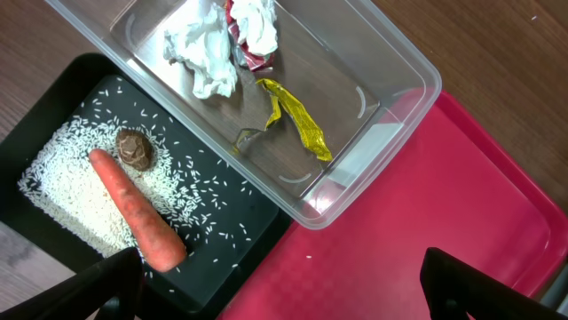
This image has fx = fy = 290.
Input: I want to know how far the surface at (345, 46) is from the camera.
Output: 0.319 m
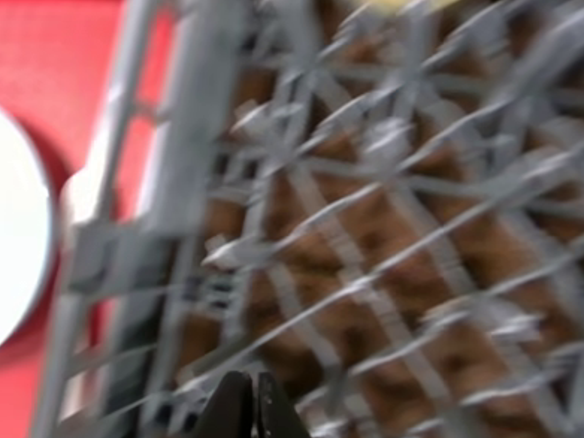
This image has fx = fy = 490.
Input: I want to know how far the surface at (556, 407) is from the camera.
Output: 0.233 m
